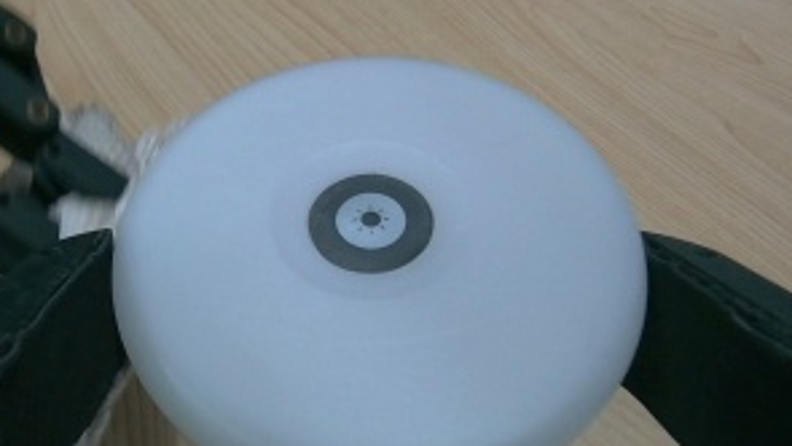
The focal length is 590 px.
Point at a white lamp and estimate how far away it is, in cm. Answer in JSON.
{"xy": [382, 259], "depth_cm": 7.6}
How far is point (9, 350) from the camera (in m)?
0.061
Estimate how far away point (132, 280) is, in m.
0.077
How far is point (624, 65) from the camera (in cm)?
28.6
